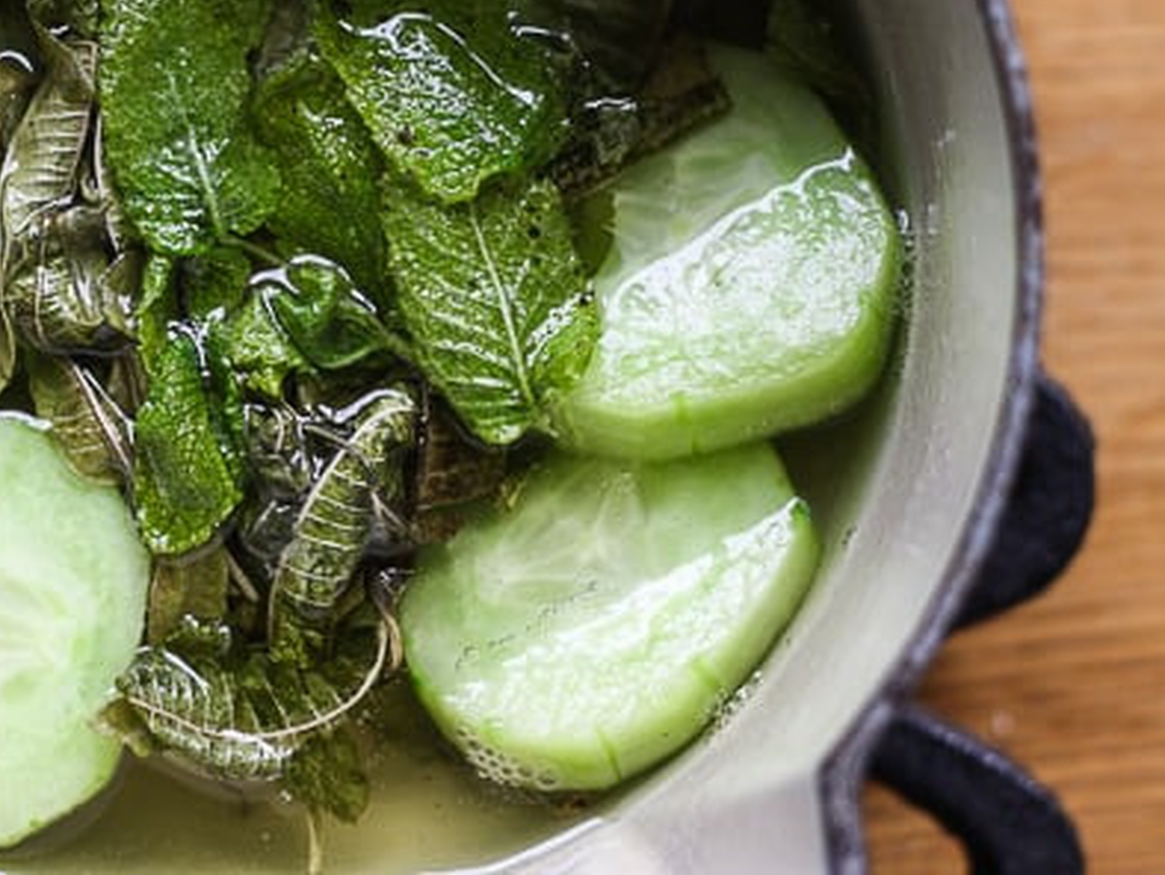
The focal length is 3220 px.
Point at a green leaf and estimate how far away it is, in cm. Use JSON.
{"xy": [190, 66], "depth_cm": 34.8}
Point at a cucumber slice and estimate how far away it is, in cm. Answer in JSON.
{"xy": [604, 613], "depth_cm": 34.6}
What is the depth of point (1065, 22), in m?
0.381
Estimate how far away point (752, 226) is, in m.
0.347
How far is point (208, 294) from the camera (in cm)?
35.4
